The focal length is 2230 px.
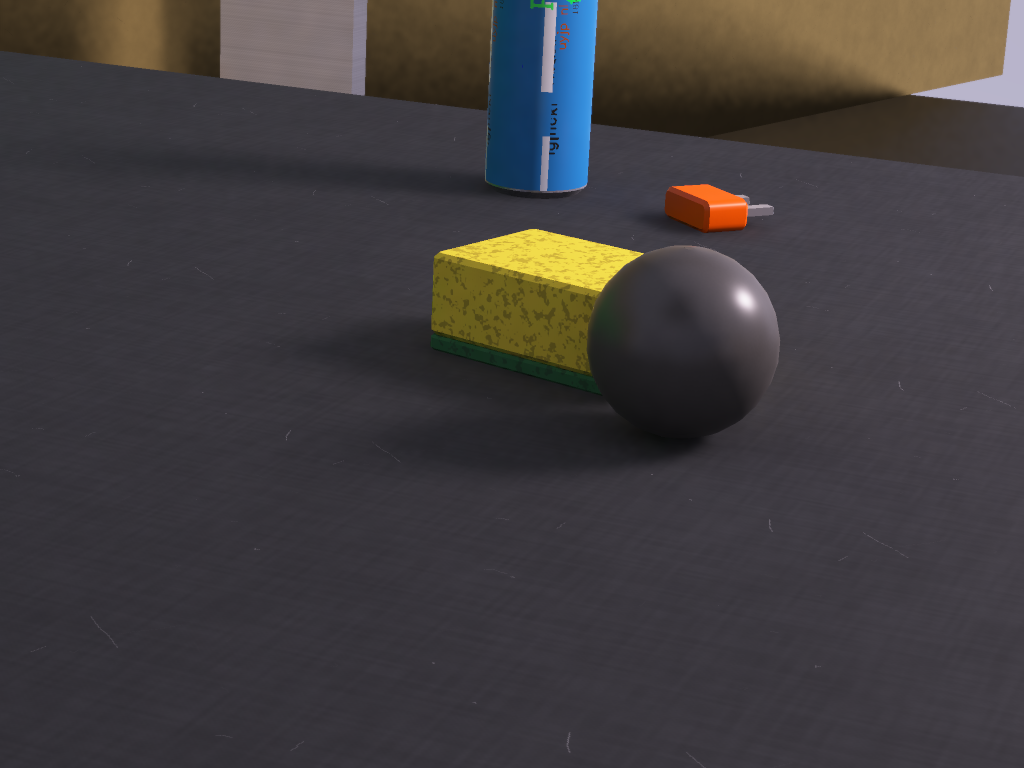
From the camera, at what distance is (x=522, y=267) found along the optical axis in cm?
84.1

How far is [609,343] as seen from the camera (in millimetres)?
752

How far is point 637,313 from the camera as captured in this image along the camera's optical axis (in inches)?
29.37

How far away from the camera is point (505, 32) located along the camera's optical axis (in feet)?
3.660

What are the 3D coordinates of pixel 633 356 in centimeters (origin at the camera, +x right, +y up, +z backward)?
(4.1, 0.9, -74.6)

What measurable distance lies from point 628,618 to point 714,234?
47.9 cm

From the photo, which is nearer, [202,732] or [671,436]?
[202,732]

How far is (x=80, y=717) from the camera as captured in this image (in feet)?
1.801

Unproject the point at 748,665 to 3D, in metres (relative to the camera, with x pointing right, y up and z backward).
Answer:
(0.063, -0.075, -0.597)

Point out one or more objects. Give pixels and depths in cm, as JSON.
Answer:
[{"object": "ball", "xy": [683, 342], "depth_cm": 74.0}]

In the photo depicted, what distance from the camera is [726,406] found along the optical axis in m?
0.752

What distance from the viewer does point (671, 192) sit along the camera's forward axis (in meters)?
1.100

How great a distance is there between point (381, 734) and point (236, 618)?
0.080 meters

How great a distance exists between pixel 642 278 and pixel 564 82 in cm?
38.3

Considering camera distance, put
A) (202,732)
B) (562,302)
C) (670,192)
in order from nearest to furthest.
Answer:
(202,732) → (562,302) → (670,192)

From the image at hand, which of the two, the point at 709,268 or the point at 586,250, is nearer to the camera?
the point at 709,268

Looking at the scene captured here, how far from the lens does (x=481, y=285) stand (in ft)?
2.773

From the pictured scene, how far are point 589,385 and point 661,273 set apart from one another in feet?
0.277
